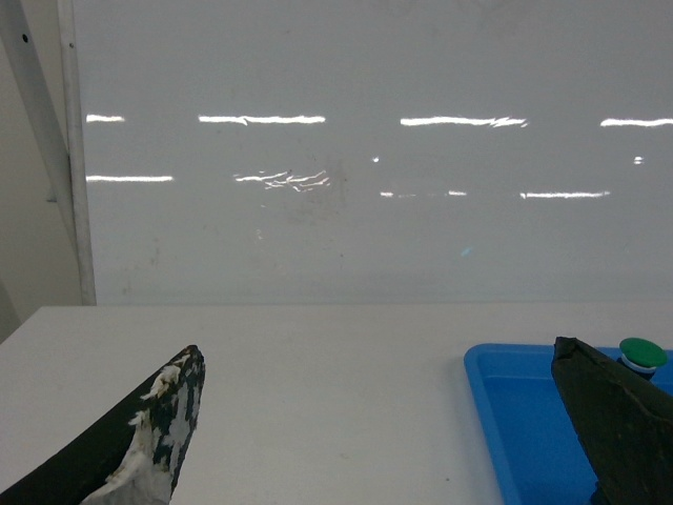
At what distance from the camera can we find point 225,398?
1.483 ft

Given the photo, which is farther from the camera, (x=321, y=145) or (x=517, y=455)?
(x=321, y=145)

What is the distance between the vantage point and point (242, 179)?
22.90 inches

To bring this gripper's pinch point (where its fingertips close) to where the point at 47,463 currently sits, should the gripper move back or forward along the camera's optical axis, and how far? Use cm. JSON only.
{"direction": "back", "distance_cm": 3.5}

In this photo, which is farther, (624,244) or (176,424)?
(624,244)

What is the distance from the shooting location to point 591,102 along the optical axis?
0.578 m

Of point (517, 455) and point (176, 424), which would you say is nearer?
point (176, 424)

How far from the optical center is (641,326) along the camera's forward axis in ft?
1.853

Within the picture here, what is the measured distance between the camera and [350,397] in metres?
0.453

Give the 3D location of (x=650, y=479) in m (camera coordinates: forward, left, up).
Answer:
(0.075, -0.054, -0.038)

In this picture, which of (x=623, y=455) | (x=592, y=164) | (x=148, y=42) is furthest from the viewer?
(x=592, y=164)

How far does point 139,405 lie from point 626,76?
27.86 inches

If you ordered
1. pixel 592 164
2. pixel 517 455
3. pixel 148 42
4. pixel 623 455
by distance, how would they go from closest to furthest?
pixel 623 455
pixel 517 455
pixel 148 42
pixel 592 164

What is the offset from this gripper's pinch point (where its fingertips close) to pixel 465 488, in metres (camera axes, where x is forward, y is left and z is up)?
(0.260, -0.093, -0.168)

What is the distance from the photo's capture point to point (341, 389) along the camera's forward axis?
18.22 inches

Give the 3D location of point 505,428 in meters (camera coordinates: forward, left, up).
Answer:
(0.412, -0.155, -0.159)

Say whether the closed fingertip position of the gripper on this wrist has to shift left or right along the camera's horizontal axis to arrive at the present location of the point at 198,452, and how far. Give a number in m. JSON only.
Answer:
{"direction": "left", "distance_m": 0.146}

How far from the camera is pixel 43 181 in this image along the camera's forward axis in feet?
1.959

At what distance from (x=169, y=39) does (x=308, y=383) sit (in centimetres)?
46.3

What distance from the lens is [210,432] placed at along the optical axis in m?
0.413

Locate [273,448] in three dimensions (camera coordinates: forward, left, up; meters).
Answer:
(0.398, 0.068, -0.173)

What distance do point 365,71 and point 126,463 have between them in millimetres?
566

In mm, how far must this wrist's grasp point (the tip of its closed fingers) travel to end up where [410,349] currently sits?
432

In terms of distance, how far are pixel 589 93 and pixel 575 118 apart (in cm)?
3.6

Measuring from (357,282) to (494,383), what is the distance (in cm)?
24.1

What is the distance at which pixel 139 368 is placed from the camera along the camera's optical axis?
1.611ft

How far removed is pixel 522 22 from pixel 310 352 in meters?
0.505
